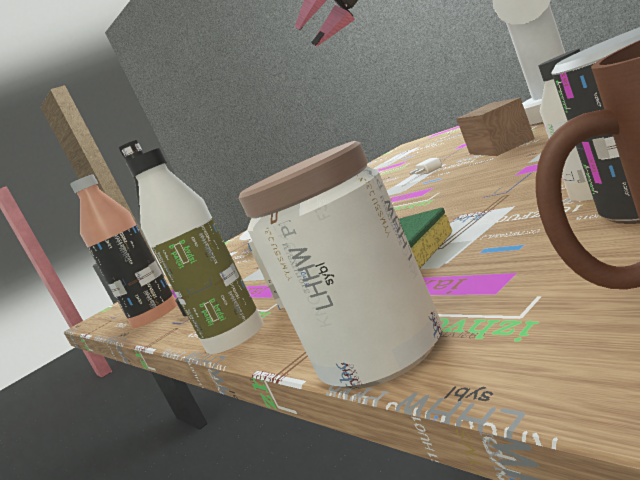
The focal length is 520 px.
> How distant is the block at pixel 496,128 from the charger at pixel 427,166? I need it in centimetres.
12.9 centimetres
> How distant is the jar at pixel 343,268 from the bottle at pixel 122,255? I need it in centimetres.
46.5 centimetres
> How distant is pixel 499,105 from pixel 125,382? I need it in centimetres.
277.1 centimetres
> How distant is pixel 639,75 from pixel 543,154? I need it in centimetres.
4.3 centimetres
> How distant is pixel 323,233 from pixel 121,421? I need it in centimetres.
248.6 centimetres
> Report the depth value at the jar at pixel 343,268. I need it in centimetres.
25.9 centimetres
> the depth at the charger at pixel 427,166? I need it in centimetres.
81.3 centimetres
